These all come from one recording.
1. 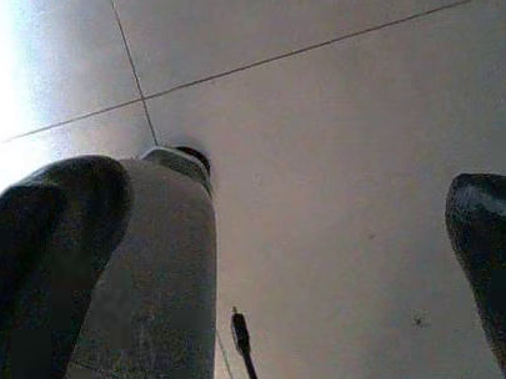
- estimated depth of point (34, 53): 584 mm
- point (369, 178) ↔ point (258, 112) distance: 159 mm
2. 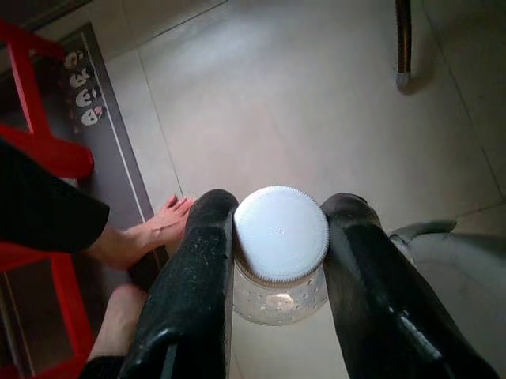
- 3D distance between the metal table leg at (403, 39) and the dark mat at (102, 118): 670 mm
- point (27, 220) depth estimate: 409 mm
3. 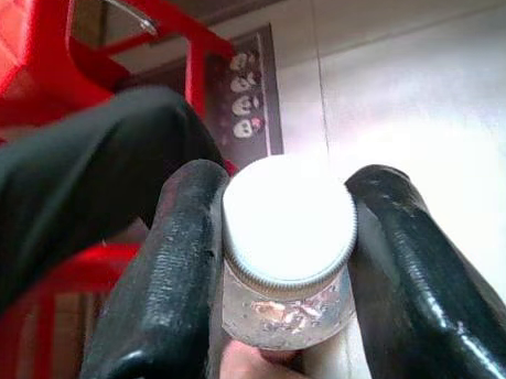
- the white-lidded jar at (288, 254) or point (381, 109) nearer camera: the white-lidded jar at (288, 254)
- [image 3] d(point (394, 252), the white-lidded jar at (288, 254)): 21 mm
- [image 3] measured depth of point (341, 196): 87 mm
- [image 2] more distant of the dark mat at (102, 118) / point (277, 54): the dark mat at (102, 118)
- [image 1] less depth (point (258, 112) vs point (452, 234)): point (452, 234)
